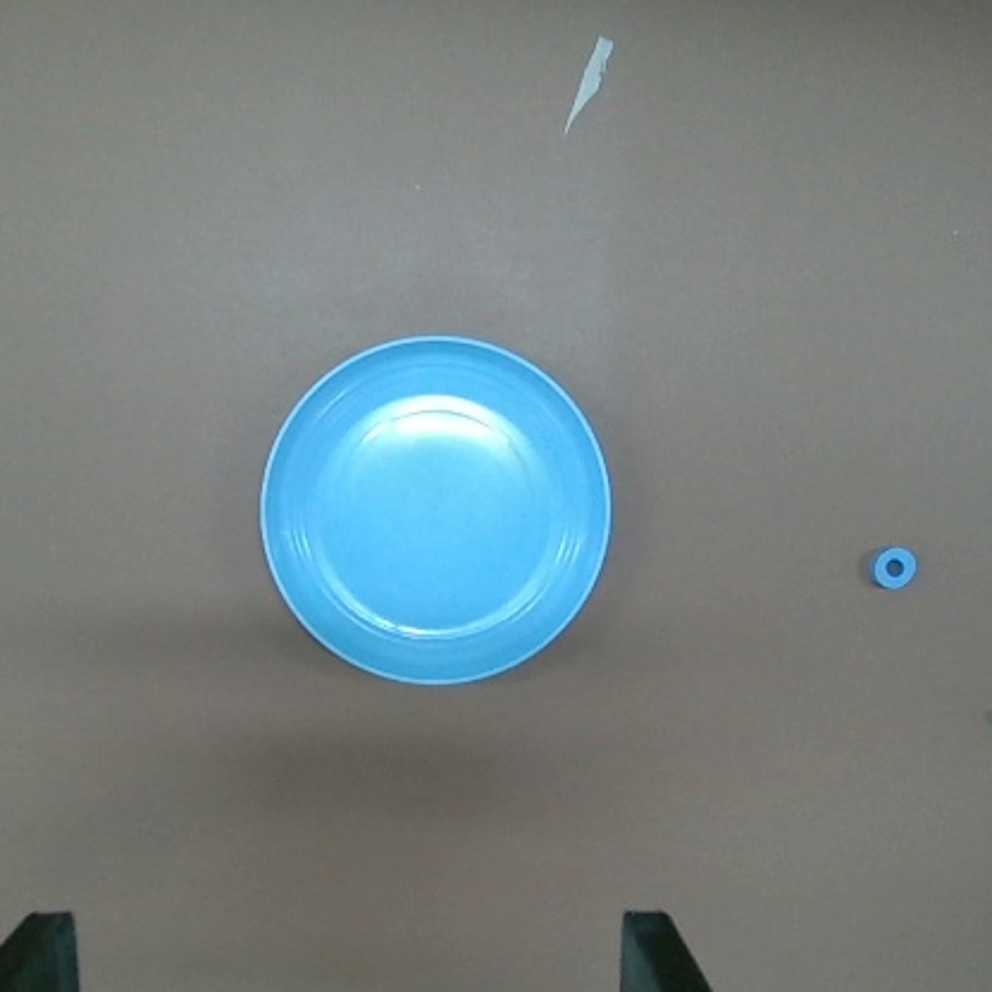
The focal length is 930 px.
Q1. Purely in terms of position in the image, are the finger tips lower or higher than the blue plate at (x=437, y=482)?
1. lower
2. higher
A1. 1

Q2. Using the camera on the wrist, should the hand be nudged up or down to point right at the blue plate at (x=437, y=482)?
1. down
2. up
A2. 2

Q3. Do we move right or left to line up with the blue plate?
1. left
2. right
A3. 2

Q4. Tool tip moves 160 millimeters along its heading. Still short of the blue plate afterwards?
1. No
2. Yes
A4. 2

